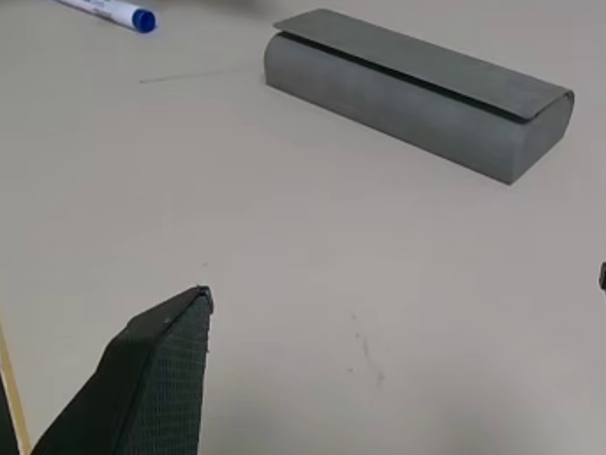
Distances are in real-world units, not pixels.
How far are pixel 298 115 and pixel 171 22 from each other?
15.0 cm

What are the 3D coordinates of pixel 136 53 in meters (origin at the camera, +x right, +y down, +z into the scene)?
(-0.100, -0.104, 0.435)

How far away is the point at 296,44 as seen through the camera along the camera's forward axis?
0.378 meters

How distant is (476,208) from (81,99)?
0.223 metres

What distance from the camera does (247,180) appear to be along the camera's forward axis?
1.070 feet

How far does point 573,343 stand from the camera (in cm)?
24.2

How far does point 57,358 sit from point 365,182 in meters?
0.153

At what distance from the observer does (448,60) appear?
0.351 m

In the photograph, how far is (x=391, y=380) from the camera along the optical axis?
23.2 cm

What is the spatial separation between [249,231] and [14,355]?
10.2 centimetres

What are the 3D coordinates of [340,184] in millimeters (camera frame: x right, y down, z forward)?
(18, -19, 322)

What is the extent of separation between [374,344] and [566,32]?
1.004ft

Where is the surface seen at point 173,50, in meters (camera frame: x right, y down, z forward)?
(-0.078, -0.107, 0.437)

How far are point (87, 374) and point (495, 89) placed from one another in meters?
0.219

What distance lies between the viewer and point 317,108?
378 mm

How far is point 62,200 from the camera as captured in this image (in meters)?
0.318

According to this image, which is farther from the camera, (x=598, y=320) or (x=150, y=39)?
(x=150, y=39)

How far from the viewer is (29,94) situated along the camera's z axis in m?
0.396

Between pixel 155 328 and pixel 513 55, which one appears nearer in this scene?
pixel 155 328

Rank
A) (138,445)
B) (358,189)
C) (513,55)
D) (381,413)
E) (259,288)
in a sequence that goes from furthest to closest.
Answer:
(513,55)
(358,189)
(259,288)
(381,413)
(138,445)

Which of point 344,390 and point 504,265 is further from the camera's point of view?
point 504,265

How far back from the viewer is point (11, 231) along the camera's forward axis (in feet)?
0.987

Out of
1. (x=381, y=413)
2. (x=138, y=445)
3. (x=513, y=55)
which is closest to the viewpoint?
(x=138, y=445)
